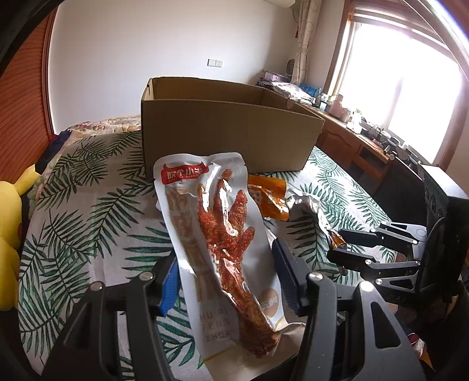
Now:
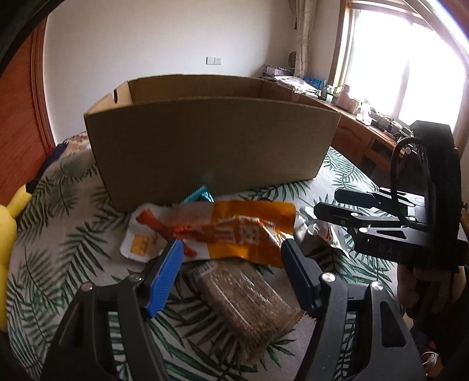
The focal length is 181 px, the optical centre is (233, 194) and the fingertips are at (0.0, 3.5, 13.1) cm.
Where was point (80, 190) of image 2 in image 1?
[107, 165]
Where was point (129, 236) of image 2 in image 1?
[162, 198]
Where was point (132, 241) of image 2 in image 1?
[166, 201]
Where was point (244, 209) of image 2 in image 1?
[250, 180]
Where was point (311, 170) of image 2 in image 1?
[299, 163]
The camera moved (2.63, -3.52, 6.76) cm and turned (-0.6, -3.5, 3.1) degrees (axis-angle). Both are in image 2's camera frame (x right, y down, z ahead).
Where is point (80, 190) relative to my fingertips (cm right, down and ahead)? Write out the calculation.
In image 1: (107, 165)
Lens distortion: too large to triangulate
Estimated depth ≈ 19.6 cm
Right of the camera ≈ -22.7 cm
Down from the camera ≈ -0.7 cm
From the fingertips = (right, down, depth) - fingertips = (-22.7, -0.7, 19.6) - (0.0, 3.5, 13.1) = (-22.7, -4.2, 6.5) cm
Would the fingertips close on that exact spot? no
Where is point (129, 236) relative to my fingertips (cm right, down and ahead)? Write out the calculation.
In image 1: (162, 198)
Lens distortion: too large to triangulate
Estimated depth ≈ 15.3 cm
Right of the camera ≈ -10.3 cm
Down from the camera ≈ 4.2 cm
From the fingertips = (right, down, depth) - fingertips = (-10.3, 4.2, 15.3) - (0.0, 3.5, 13.1) = (-10.3, 0.7, 2.2) cm
Would the fingertips close on that exact spot? no
